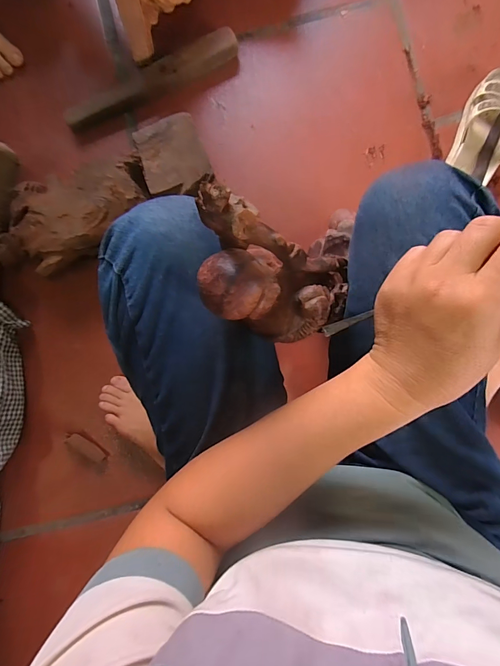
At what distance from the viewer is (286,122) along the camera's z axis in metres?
0.616

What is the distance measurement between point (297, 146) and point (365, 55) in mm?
200

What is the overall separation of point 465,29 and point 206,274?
2.398ft

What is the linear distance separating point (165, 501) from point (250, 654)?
0.397ft

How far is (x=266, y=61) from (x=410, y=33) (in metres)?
0.258

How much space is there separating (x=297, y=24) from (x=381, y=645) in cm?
84.3

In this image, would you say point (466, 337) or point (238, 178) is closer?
point (466, 337)

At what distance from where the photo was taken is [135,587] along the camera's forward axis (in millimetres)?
206

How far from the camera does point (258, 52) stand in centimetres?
62.5

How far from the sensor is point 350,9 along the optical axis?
2.046 feet

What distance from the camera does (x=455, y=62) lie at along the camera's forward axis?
60.6cm

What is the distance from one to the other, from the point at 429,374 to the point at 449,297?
4.8 centimetres

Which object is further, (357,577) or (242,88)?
(242,88)

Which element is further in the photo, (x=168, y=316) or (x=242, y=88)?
(x=242, y=88)

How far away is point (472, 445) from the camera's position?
0.321 meters

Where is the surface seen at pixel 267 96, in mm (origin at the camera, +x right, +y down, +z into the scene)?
(31, -420, 621)

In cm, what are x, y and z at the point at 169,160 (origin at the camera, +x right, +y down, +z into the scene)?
(-12.2, -26.1, 53.1)

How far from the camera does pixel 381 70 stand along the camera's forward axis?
0.615 metres

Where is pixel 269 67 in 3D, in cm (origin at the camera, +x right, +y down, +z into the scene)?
(3.5, -47.2, 62.1)

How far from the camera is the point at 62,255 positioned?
540mm

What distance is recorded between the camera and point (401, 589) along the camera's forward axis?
0.220m

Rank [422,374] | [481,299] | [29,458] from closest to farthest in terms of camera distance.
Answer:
[481,299]
[422,374]
[29,458]

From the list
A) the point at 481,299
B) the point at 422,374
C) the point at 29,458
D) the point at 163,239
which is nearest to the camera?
the point at 481,299
